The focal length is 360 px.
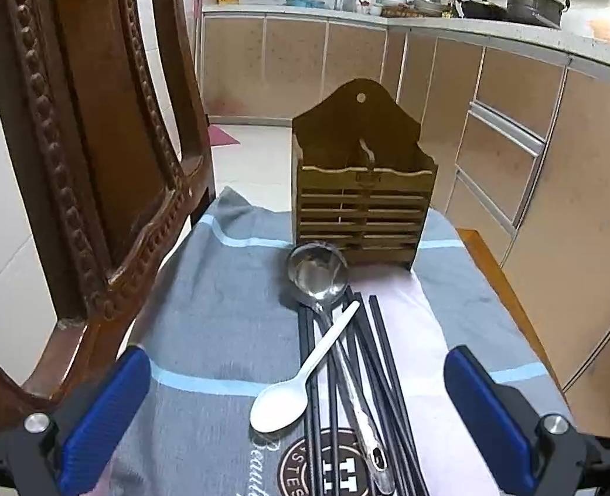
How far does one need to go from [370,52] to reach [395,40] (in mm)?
227

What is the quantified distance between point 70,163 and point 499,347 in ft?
1.269

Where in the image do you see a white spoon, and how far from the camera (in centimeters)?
[296, 389], 27.3 centimeters

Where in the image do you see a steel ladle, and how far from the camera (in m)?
[319, 278], 0.358 m

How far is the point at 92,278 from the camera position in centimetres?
20.1

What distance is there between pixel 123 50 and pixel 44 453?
0.961ft

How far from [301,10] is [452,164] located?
54.61 inches

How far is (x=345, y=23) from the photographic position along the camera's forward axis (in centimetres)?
187.0

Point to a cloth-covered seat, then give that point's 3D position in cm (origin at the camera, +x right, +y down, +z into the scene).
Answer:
[214,319], at (-8.8, 6.9, 33.7)

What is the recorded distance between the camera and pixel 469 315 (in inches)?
13.65

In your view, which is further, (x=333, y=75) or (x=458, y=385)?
(x=333, y=75)

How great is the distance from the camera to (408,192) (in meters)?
0.354

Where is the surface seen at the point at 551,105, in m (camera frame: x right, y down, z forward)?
(0.588, -0.336, 0.658)

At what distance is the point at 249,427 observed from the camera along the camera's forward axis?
0.247 metres

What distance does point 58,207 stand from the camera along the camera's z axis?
0.562ft

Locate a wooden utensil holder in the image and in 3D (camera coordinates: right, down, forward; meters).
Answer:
[363, 193], at (0.058, -0.054, 0.352)

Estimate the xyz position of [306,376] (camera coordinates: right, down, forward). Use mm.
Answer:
(2, 105, 283)

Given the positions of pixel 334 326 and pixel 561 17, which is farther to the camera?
pixel 561 17

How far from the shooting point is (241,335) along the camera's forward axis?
1.066 ft

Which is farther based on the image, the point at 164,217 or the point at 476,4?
the point at 476,4

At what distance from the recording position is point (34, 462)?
0.153 ft
